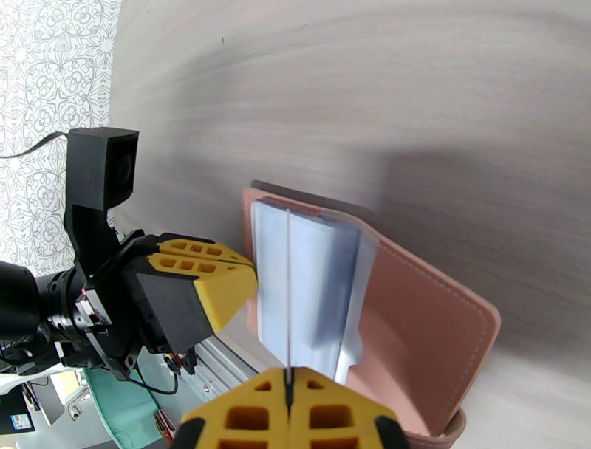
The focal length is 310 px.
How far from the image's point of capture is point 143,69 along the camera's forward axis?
11.84 inches

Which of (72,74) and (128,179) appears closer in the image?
(128,179)

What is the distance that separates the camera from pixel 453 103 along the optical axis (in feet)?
0.309

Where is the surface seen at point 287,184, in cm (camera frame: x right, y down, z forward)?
(-0.3, -2.3, 16.5)

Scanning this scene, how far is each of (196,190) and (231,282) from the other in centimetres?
10.5

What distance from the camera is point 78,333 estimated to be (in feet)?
0.545

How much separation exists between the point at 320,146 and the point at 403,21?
2.84 inches

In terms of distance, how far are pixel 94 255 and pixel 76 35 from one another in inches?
22.92

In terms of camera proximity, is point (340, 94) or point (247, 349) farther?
point (247, 349)

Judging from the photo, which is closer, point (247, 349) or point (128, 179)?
point (128, 179)

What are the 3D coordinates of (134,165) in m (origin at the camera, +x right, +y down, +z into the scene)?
(-0.099, -0.039, 0.170)

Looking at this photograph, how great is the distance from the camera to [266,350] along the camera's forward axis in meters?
0.214

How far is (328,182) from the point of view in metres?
0.145

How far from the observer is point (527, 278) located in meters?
0.085

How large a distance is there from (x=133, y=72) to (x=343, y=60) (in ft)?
1.130

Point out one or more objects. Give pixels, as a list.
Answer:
- pink cover [421,324]

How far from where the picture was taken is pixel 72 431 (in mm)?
1082

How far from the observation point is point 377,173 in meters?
0.125
